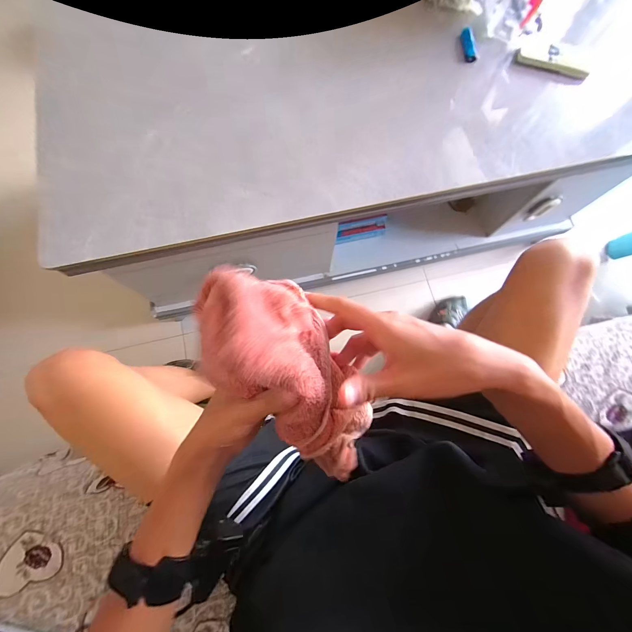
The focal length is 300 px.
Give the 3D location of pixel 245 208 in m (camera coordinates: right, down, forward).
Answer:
(-0.123, -0.186, 0.521)

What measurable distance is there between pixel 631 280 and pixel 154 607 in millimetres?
1504

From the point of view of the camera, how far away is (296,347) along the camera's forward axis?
21.8 centimetres

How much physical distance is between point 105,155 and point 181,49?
257 millimetres

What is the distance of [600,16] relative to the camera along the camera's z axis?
1509mm

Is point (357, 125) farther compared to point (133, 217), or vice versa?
point (357, 125)

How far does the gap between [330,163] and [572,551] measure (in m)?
0.58

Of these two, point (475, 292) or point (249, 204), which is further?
point (475, 292)

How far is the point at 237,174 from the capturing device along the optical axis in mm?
540

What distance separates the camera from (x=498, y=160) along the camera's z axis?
552 mm

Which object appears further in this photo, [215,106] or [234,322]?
[215,106]

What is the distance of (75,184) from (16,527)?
536mm

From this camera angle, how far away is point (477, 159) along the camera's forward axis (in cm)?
55.0

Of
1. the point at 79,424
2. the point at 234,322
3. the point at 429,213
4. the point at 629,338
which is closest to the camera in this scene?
the point at 234,322

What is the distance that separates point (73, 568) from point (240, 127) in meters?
0.76

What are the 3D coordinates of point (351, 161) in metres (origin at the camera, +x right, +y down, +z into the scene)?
(0.066, -0.284, 0.555)

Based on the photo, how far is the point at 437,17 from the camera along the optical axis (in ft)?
2.10

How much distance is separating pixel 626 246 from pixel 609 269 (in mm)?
108

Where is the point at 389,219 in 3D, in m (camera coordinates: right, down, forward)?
(0.207, -0.271, 0.848)

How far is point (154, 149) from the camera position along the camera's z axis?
536mm

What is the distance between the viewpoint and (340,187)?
54.0 cm

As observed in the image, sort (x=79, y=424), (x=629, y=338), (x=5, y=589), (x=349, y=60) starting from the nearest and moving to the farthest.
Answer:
(x=79, y=424)
(x=5, y=589)
(x=629, y=338)
(x=349, y=60)

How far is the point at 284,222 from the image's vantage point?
0.52m
